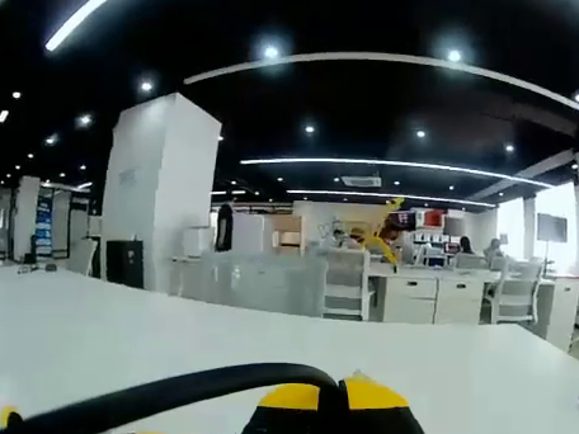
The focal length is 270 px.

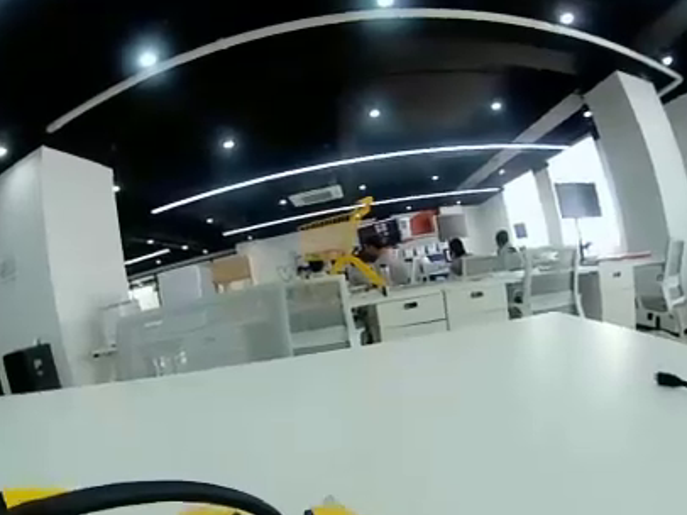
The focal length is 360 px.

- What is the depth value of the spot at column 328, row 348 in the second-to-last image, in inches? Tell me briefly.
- I'd estimate 19.7 in.
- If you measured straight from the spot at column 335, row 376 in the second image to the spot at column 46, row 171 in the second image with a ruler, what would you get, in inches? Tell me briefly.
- Around 116.4 in.
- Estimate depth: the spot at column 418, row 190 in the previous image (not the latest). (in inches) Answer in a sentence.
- The spot at column 418, row 190 in the previous image (not the latest) sits about 195.2 in away.
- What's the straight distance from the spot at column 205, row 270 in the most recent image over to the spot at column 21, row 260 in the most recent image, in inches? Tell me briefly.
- approx 64.1 in
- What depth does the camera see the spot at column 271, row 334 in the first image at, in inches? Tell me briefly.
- I'd say 22.6 in.
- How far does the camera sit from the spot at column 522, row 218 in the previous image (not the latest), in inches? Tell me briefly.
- Looks like 171.5 in.
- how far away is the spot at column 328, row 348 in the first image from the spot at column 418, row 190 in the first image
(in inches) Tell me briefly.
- They're about 203.8 in apart.
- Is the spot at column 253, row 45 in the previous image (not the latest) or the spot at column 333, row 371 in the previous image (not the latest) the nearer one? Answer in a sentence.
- The spot at column 333, row 371 in the previous image (not the latest) sits closer.
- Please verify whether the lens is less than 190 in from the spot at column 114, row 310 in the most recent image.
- yes
